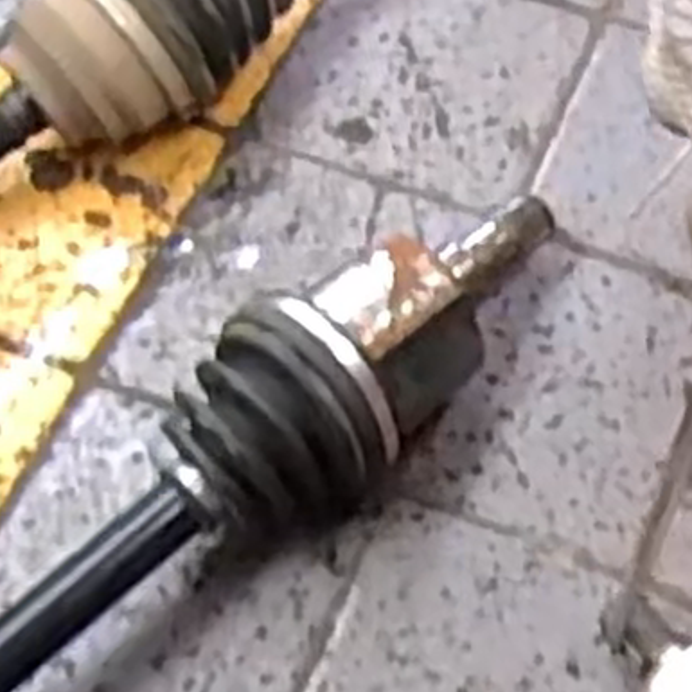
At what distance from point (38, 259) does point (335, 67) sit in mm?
187

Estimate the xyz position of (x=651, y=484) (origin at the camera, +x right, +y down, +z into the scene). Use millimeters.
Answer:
(139, 63, 613)

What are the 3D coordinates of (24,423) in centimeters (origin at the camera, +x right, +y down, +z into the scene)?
(-14.6, 3.3, 65.5)

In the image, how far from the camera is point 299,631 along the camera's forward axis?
1.953 feet

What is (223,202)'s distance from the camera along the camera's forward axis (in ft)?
2.31

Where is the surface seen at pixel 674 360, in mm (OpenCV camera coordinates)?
(157, 7, 637)

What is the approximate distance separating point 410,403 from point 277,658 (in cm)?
11.8

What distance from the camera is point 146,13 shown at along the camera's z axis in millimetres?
664

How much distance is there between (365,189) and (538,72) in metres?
0.12

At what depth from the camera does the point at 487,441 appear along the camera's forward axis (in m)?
0.63

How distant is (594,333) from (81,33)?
0.29m

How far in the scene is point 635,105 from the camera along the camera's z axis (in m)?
0.71

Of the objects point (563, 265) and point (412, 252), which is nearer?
point (412, 252)

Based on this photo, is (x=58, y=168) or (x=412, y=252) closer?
(x=412, y=252)

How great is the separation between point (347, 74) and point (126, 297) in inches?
6.80

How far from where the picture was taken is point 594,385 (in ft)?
2.09

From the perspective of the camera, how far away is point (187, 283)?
2.232 ft

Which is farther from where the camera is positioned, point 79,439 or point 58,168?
point 58,168

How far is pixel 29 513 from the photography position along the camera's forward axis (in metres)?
0.63

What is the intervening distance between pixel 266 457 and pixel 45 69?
9.55 inches

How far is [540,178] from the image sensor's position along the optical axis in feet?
2.28
